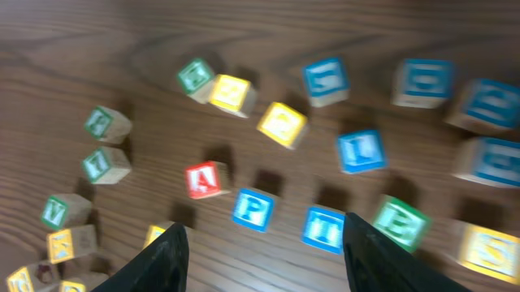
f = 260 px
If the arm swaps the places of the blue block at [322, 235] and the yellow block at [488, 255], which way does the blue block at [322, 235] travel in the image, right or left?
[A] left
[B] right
[B]
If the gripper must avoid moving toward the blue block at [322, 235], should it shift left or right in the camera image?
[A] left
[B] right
[A]
